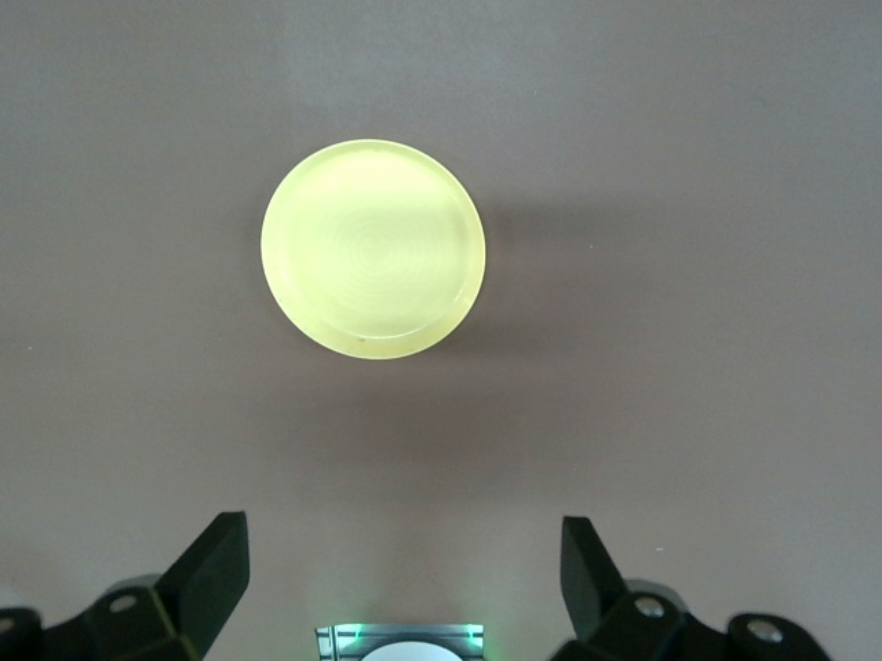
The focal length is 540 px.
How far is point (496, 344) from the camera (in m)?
0.489
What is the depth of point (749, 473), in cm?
53.8
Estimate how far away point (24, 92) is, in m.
0.410
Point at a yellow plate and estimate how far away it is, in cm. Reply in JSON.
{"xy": [372, 240], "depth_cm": 45.2}
